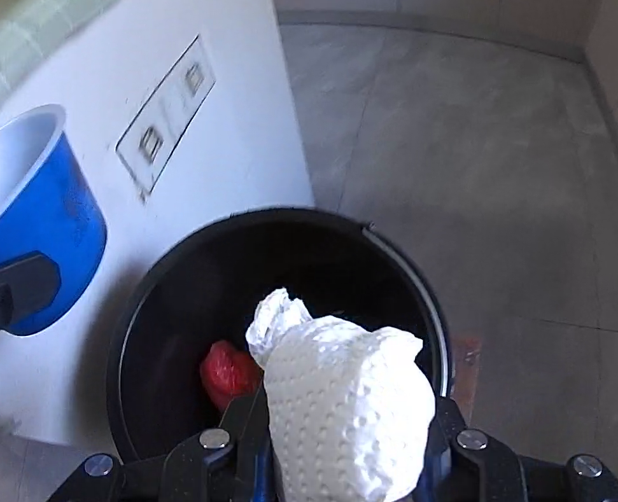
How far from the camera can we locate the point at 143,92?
0.332 m

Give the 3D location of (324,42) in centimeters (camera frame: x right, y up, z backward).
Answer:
(5.1, 88.8, -150.3)

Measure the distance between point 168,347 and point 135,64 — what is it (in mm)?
258

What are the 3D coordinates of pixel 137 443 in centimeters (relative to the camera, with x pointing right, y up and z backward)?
(-11.9, -12.8, -22.4)

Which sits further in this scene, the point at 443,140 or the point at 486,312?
the point at 443,140

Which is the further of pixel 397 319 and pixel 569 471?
pixel 397 319

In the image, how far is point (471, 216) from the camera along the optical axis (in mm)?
1000

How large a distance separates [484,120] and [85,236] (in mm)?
1318

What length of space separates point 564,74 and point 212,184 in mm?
1567

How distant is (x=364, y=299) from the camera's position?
319 mm

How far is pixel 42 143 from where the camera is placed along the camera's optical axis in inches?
4.99

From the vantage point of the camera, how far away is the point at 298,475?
2.86 inches

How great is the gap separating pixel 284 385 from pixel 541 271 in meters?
1.006

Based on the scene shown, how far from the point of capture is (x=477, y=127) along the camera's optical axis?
1.159m

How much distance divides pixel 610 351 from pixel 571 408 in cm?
19.2

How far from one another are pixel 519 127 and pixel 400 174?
485 mm

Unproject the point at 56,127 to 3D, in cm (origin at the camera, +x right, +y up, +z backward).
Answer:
(-8.7, 4.3, -11.0)

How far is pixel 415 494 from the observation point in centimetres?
6.7

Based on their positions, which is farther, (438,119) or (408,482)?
(438,119)

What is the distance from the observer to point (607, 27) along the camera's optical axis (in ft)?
3.183

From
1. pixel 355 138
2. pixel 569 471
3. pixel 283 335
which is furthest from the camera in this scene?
pixel 355 138

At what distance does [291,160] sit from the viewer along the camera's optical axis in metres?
0.784

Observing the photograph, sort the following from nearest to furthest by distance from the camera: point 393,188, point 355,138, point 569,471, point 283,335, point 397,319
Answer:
point 569,471 → point 283,335 → point 397,319 → point 393,188 → point 355,138
